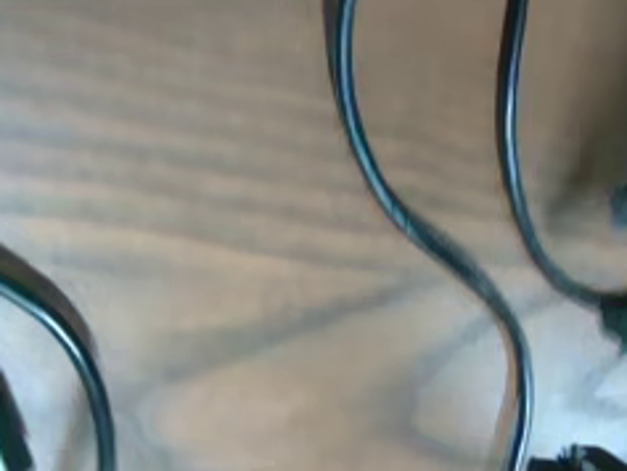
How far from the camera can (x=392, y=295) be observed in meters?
0.254

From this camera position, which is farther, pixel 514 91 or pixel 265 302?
pixel 514 91

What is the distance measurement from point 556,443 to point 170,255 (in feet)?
0.645

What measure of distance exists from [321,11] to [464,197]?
0.079 m

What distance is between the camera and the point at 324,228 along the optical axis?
0.753ft

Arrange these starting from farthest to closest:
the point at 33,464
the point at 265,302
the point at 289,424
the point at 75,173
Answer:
the point at 289,424
the point at 265,302
the point at 33,464
the point at 75,173

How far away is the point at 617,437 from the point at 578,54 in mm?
173

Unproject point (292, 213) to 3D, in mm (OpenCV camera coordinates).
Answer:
(-6, -6, 220)

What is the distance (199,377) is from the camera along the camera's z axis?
0.731ft

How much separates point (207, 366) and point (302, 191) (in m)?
0.051

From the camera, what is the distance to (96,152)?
18.3 centimetres

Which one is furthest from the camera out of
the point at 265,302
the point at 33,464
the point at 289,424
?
the point at 289,424

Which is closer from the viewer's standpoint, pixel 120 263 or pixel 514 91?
pixel 120 263

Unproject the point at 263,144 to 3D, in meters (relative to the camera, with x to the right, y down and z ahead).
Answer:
(-0.013, -0.022, 0.208)

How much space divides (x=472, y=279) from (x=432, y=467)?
0.228 ft

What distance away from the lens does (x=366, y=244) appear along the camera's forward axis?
0.240 metres

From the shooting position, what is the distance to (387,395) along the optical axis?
26.9 cm

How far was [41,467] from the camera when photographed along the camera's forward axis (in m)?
0.204

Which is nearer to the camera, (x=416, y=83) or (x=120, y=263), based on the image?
(x=120, y=263)

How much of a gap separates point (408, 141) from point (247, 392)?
0.081 m

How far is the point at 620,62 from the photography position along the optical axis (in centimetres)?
27.6

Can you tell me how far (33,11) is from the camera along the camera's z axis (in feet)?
0.537

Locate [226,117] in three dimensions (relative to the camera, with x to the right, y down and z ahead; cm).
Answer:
(-2.1, -2.8, 19.9)
